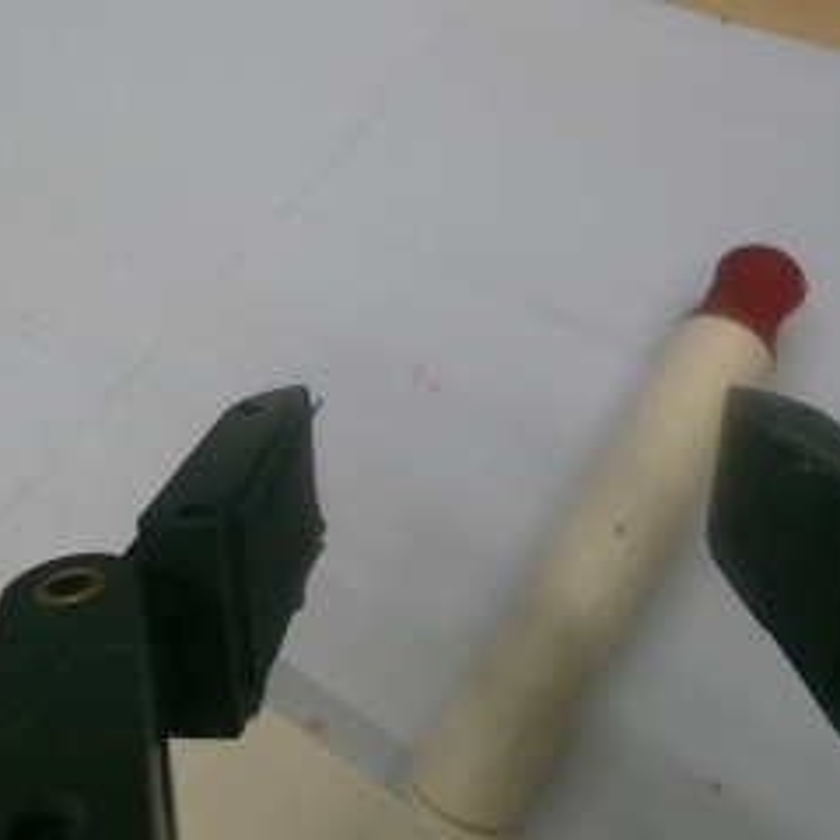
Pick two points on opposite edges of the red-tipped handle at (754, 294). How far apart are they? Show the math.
True size ≈ 2.0 cm
Edges: (714, 271), (787, 313)
Size in the image = sqrt((787 - 714)^2 + (313 - 271)^2) = 84 px
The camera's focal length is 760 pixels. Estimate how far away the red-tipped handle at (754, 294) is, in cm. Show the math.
Distance from the camera = focal length * true size / size in the image = 760 * 2.0 / 84 = 18.1 cm
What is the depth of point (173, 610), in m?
0.072
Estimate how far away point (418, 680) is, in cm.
14.6
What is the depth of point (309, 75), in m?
0.247
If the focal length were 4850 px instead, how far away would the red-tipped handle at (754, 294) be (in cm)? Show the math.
Distance from the camera = focal length * true size / size in the image = 4850 * 2.0 / 84 = 115.5 cm
